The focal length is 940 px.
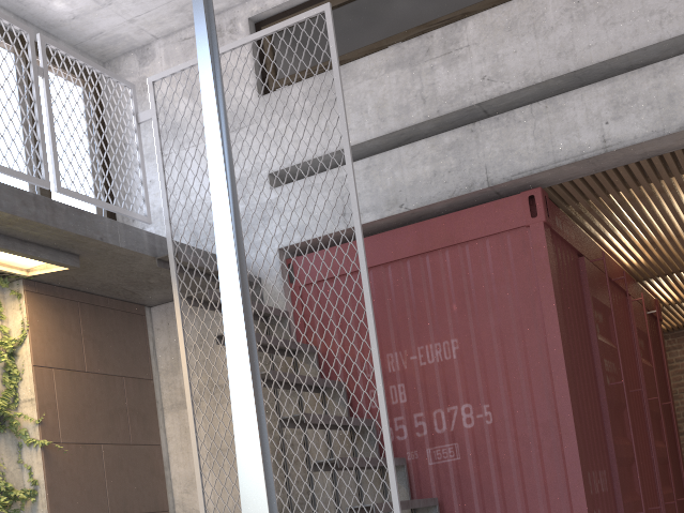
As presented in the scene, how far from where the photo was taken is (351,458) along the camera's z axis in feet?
17.2

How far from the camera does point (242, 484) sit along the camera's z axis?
226cm

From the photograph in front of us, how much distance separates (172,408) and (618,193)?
361 centimetres

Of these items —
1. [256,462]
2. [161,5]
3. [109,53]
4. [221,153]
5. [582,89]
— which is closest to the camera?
[256,462]

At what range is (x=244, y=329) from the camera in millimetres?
2348

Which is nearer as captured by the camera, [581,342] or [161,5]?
[581,342]

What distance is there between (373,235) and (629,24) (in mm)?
2128

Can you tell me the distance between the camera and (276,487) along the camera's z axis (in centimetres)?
655

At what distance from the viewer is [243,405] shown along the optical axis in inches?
90.8

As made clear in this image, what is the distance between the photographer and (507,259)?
6227mm

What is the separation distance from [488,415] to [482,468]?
0.35m

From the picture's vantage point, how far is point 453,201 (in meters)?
6.44

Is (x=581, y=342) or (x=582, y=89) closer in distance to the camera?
(x=582, y=89)

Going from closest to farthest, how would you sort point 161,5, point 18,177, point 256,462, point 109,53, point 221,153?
point 256,462 → point 221,153 → point 18,177 → point 161,5 → point 109,53

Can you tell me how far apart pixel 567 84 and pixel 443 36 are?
0.89 meters

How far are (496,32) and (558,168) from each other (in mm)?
1000

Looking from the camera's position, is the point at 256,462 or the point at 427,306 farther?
the point at 427,306

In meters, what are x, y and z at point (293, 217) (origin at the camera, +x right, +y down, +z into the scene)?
(-0.34, -0.26, 6.90)

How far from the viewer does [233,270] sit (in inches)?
94.2

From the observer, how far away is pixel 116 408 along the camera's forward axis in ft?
21.8

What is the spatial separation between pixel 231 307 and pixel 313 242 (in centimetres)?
451

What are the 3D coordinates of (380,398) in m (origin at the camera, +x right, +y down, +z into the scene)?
(0.22, 0.79, 5.23)

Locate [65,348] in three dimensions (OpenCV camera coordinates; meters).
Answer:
(-1.87, 0.62, 6.36)
